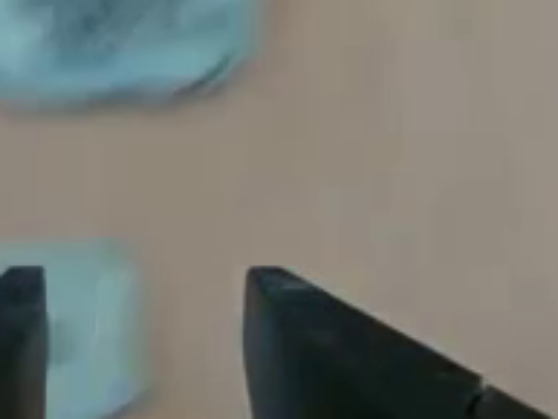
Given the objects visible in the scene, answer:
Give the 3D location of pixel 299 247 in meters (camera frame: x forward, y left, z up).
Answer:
(0.160, -0.002, -0.006)

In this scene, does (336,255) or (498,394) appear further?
(336,255)

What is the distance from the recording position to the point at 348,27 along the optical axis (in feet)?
0.566

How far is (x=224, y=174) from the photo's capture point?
0.529ft

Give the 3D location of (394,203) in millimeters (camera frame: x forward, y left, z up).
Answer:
(164, -18, 1)

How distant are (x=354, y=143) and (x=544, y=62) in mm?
37

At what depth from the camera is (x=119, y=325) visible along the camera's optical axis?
0.151 metres

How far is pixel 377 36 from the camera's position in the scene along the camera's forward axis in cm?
17.3

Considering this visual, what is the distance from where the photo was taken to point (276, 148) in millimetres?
164

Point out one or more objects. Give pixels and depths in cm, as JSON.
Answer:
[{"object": "sachet", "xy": [91, 336], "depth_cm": 14.9}]

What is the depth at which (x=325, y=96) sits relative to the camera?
168 mm

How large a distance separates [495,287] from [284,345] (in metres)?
0.076

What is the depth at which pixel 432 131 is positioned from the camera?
169 mm

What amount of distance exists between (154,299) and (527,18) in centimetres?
8.3

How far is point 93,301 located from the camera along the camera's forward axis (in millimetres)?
151

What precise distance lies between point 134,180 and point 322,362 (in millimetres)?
80

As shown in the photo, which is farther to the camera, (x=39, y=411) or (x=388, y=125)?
(x=388, y=125)
